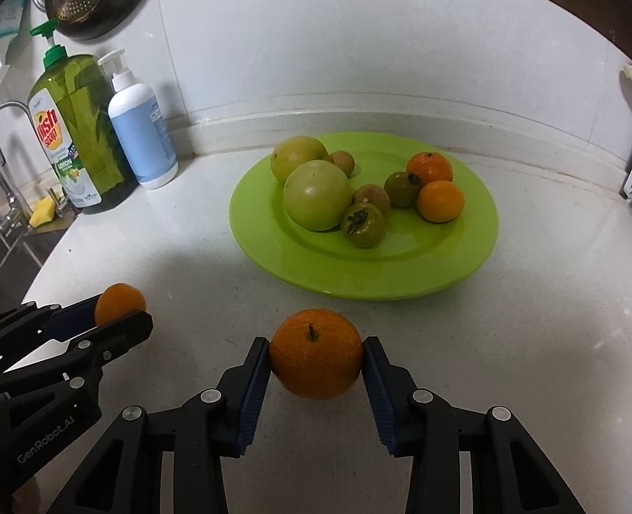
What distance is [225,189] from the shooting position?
0.891 ft

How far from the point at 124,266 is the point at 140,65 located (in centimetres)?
27.8

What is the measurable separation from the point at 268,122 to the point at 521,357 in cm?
34.3

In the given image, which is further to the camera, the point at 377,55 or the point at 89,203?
the point at 89,203

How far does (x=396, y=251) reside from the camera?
185 mm

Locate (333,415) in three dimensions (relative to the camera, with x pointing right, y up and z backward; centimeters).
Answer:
(0.9, -8.0, -12.3)

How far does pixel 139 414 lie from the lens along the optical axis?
5.9 cm

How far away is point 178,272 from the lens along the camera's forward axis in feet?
0.651

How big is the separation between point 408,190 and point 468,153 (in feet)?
0.573

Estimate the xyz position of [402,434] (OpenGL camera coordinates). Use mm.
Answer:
(24, -48, -62)

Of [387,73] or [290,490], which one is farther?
[387,73]

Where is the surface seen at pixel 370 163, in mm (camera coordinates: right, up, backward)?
(56, 96, -267)

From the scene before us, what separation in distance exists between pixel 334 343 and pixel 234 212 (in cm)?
14.5

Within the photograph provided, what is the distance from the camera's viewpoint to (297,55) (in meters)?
0.251

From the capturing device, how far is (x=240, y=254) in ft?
0.674

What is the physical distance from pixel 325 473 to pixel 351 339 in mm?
71

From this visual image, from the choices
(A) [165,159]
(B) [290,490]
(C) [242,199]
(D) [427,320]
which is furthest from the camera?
(A) [165,159]

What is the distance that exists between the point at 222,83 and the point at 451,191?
11.46 inches

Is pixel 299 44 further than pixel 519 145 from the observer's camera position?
No

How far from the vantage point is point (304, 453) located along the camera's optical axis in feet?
0.361

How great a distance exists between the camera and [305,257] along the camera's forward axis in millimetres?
178

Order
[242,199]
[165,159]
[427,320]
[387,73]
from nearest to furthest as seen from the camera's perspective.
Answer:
[427,320] → [242,199] → [387,73] → [165,159]
